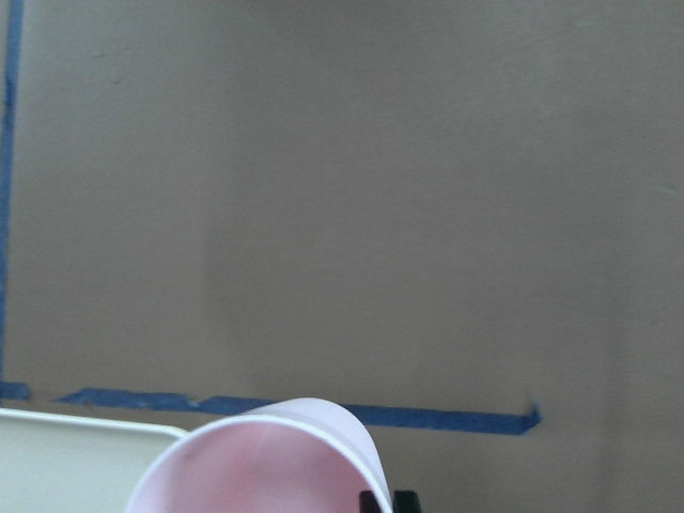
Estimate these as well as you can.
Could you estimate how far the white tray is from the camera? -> It's roughly 0.28 m from the lens.
